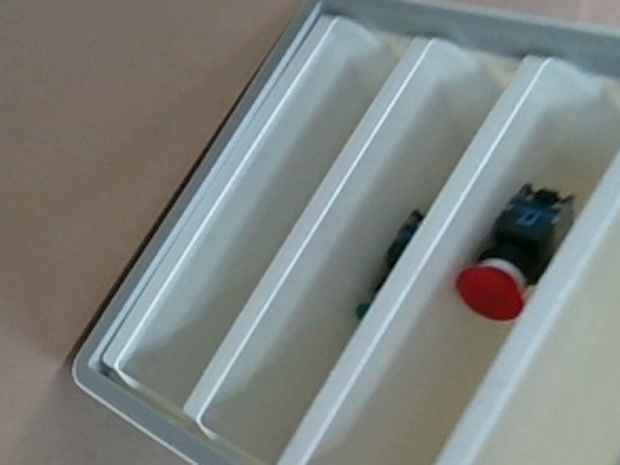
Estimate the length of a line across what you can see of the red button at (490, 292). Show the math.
Real size: about 3.3 cm
Opposite edges: (490, 261), (490, 320)
Size in the image = 320 - 261 = 59 px
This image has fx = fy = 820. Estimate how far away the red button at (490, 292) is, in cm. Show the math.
Distance from the camera = focal length * real size / size in the image = 820 * 3.3 / 59 = 45.9 cm
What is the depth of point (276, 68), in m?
0.49
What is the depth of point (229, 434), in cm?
44.5
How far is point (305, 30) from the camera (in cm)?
49.0
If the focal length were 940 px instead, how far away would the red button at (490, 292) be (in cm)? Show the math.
Distance from the camera = focal length * real size / size in the image = 940 * 3.3 / 59 = 52.6 cm
